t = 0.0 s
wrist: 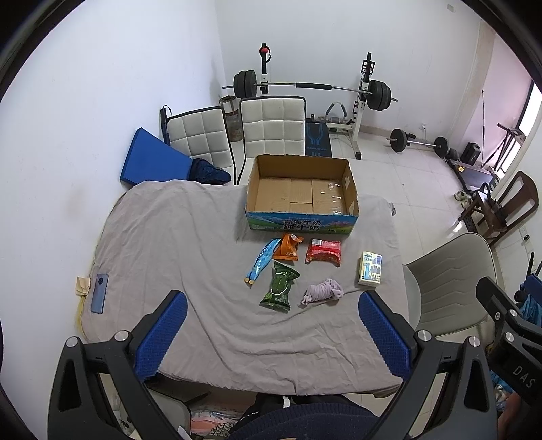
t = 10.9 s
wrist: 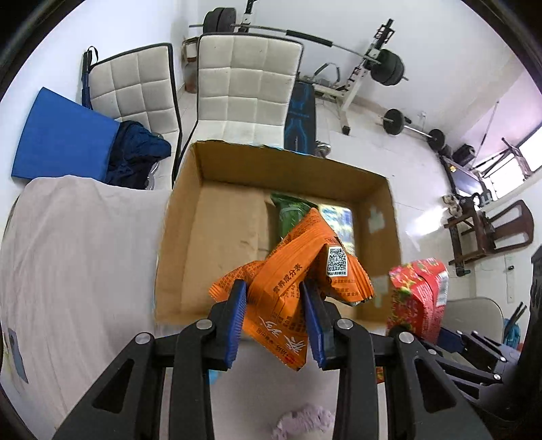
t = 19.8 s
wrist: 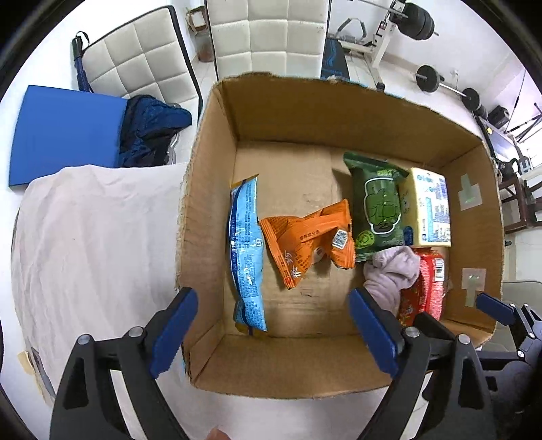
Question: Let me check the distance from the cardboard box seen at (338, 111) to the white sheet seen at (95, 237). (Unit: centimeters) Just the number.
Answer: 37.2

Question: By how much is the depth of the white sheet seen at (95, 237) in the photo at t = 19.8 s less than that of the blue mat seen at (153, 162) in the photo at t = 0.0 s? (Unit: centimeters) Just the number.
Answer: 68.0

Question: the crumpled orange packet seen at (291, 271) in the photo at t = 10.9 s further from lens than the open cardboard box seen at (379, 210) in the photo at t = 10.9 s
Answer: No

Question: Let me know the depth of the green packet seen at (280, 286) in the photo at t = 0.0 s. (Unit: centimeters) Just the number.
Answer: 56.7

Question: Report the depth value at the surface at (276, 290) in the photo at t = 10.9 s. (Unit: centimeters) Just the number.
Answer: 10.9

